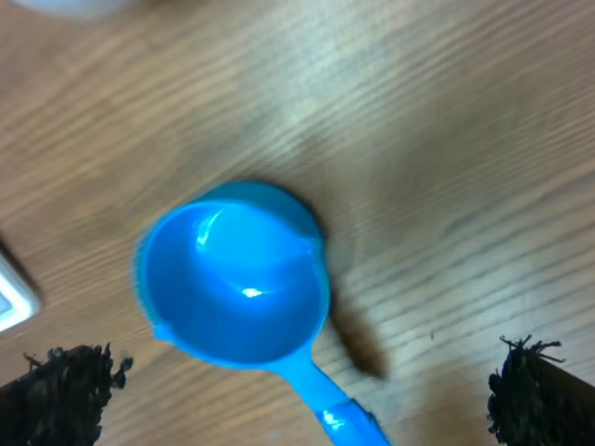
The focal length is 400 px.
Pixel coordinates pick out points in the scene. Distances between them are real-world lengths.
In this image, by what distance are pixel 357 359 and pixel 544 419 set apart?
0.171 meters

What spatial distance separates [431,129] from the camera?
19.2 cm

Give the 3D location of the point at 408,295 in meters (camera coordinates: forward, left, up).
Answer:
(0.223, -0.062, -0.040)

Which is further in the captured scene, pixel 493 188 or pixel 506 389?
pixel 493 188

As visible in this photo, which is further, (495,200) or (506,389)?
(495,200)

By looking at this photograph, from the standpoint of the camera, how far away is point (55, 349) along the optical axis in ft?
0.943

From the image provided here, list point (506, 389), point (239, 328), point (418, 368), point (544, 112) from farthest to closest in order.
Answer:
point (418, 368)
point (239, 328)
point (544, 112)
point (506, 389)

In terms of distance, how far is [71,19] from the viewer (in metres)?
0.208

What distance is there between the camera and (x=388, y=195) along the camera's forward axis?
207 mm

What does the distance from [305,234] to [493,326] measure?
0.392ft

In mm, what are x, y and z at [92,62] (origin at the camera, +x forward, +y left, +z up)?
(213, 108, 85)

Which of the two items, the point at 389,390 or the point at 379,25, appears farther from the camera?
the point at 389,390

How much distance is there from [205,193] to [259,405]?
5.97 inches

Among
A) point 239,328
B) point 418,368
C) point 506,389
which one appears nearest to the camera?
point 506,389

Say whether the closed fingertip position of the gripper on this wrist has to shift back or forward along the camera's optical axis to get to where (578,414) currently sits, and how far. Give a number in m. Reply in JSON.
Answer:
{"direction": "back", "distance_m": 0.027}

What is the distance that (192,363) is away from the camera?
268 millimetres

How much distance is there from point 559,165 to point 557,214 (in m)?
0.025

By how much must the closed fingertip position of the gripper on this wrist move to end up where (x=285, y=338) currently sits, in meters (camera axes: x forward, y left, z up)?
(0.108, 0.008, -0.024)

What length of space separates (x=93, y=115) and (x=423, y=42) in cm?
17.7

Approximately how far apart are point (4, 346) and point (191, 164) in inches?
8.31

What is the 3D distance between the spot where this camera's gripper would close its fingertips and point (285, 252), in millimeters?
127

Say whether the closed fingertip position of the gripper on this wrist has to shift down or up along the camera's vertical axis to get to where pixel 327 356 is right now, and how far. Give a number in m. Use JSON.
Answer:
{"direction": "down", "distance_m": 0.047}

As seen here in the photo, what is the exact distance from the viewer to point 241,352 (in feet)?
0.664

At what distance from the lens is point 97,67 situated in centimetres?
21.4

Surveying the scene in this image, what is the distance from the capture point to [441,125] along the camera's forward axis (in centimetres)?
19.1

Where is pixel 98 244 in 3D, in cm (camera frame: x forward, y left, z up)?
(25.1, 12.3, -1.3)

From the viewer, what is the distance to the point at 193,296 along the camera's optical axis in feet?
0.710
